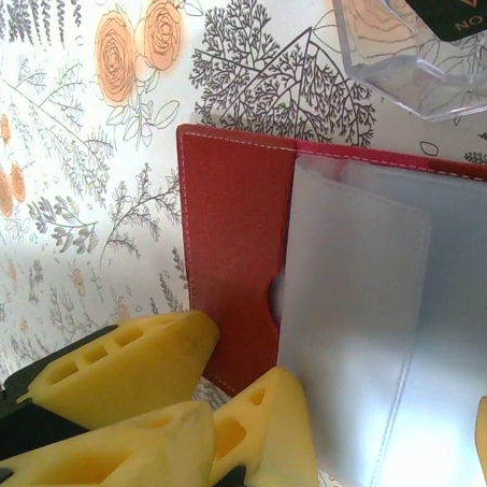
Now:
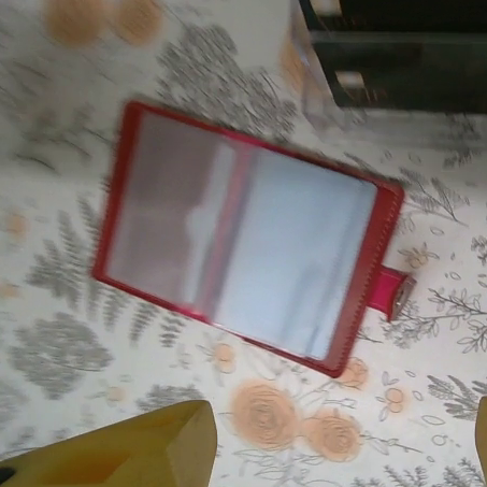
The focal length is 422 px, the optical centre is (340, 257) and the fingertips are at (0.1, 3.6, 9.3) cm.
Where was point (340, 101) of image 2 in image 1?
[446, 29]
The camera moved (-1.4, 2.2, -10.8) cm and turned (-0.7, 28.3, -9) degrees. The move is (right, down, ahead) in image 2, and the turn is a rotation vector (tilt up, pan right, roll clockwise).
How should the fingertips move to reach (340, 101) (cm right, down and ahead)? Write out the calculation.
Same point in image 1: (446, 29)
Lens distortion: small
Corrected for the turn = (446, 29) rotated by (0.7, -28.3, 9) degrees = (269, 30)
Parallax in x = 269 - 340 = -71 px
Pixels from centre = 269 - 340 = -71 px
Depth = (focal length * move right - pixels from centre * move ahead) / parallax = (422 * (-1.4) - (-71) * (-10.8)) / (-71) = (-590.8 - 766.8) / (-71) = -1357.6 / (-71) = 19.1 cm
Right of the camera = (x - centre x) * depth / focal length = (340 - 340) * 19.1 / 422 = 0.0 cm
Down from the camera = (y - centre y) * depth / focal length = (101 - 257) * 19.1 / 422 = -7.1 cm
Offset = (right, down, depth) - fingertips = (0.0, -7.1, 19.1) - (0.1, 3.6, 9.3) = (-0.1, -10.7, 9.8) cm
Between the fingers? no
